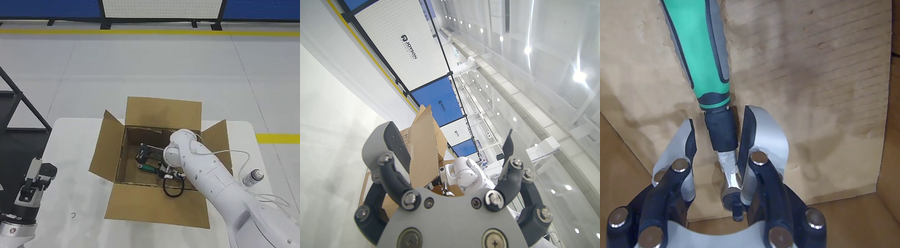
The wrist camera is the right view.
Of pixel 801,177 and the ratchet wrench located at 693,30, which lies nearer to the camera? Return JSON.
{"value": "ratchet wrench located at 693,30"}
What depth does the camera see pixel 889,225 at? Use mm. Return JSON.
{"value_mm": 178}
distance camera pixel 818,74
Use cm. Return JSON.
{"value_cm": 12.7}
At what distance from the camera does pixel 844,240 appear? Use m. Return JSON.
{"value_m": 0.178}
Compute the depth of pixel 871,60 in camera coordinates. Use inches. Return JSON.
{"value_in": 4.9}
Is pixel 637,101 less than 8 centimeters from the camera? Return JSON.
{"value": false}
